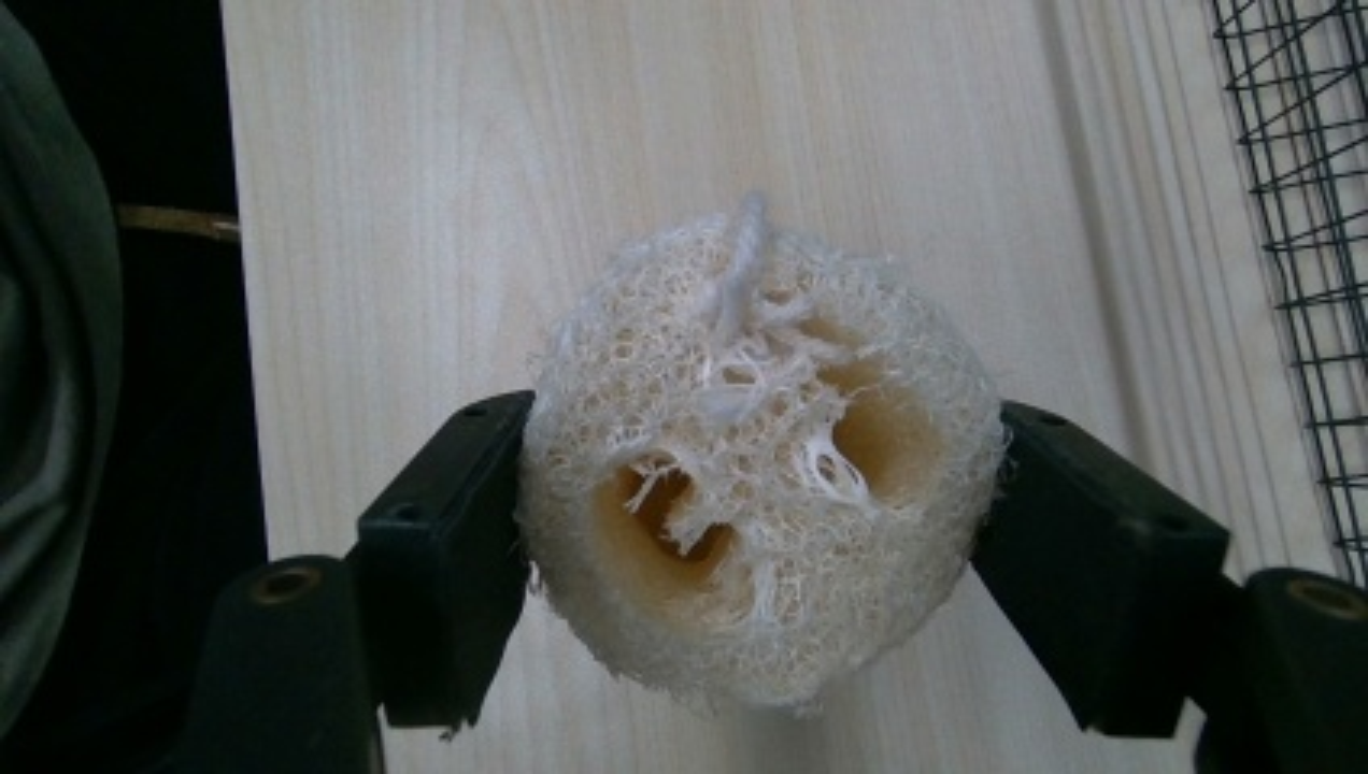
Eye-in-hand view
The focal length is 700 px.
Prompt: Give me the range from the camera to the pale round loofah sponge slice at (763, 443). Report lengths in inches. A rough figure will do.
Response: About 3 in from the camera.

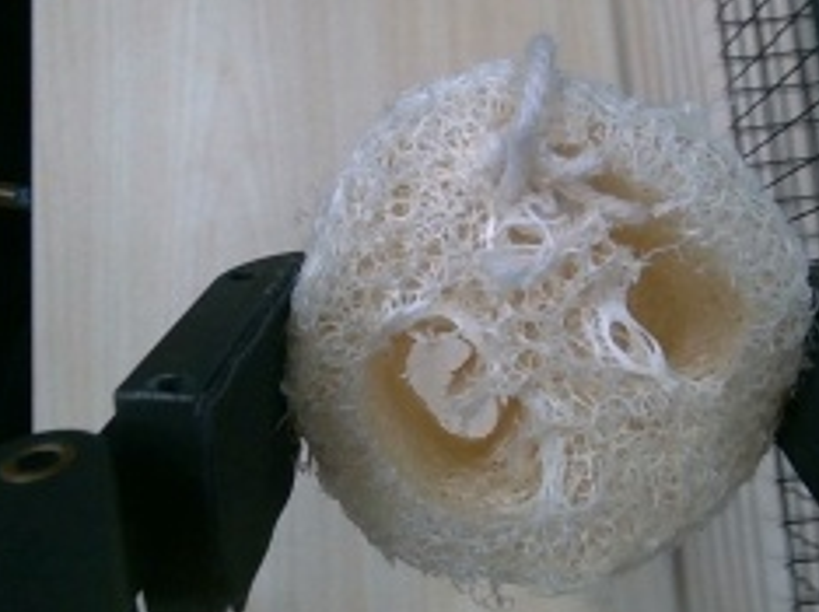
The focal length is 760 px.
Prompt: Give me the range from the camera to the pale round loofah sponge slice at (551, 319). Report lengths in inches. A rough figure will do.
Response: About 3 in from the camera.

